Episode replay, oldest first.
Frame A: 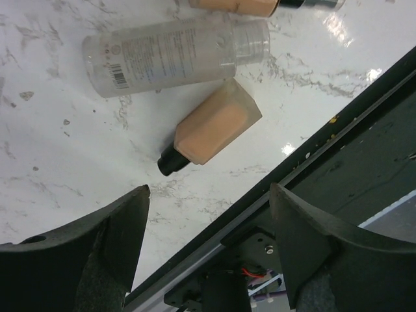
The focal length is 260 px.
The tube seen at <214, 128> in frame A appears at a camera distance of 19.6 cm.
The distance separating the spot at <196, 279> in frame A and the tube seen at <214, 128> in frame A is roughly 24.8 cm.
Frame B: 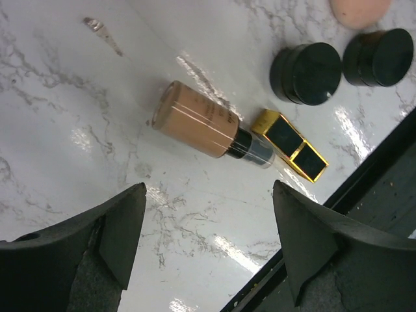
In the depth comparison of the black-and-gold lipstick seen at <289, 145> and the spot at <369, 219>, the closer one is the black-and-gold lipstick seen at <289, 145>.
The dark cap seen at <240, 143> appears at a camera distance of 18.3 cm.
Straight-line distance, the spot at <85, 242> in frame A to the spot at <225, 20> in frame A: 14.2 cm.
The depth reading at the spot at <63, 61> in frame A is 18.8 cm.
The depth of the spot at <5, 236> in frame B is 18.0 cm.
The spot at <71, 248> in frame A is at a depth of 6.7 cm.
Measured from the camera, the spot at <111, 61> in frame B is 17.0 cm away.
